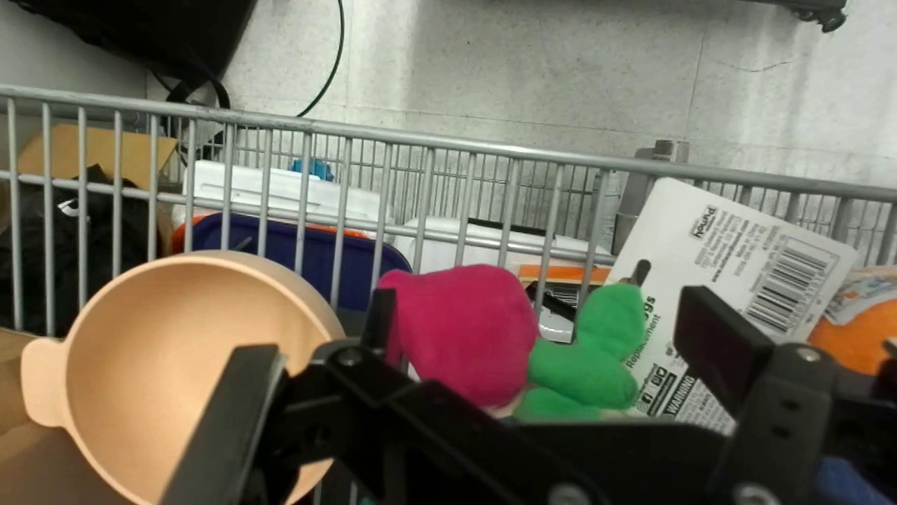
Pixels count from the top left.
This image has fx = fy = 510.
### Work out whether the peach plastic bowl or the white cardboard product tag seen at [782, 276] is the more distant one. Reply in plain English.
That's the peach plastic bowl.

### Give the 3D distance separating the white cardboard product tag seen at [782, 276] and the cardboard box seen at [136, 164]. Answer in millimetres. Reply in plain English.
Close to 739 mm.

